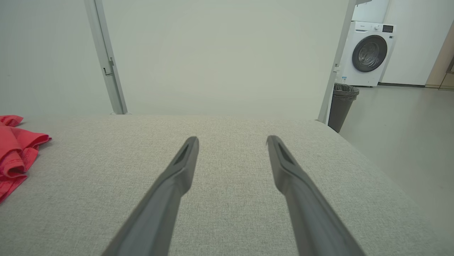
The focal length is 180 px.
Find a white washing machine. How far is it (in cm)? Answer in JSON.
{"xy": [369, 53], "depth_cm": 239.1}
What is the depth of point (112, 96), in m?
0.80
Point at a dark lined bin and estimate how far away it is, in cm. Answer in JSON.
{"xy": [341, 107], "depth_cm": 111.1}
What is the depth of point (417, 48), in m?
2.38
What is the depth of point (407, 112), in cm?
179.3
